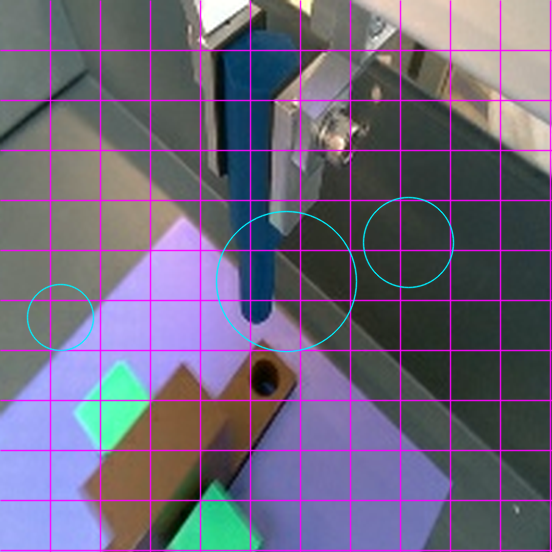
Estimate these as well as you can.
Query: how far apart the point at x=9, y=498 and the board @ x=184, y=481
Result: 137 millimeters
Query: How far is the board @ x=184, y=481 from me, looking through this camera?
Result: 183 millimeters
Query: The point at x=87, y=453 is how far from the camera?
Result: 257 millimeters
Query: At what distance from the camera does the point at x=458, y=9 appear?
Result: 65 millimeters
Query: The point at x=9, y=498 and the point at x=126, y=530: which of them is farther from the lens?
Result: The point at x=9, y=498
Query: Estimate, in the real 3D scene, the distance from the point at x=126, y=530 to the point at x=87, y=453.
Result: 104 millimeters
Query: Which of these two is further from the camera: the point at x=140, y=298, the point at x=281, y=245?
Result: The point at x=281, y=245
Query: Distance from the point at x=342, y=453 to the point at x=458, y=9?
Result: 232 millimeters
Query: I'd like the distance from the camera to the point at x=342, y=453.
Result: 269 millimeters
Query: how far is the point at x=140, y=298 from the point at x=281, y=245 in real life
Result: 136 millimeters
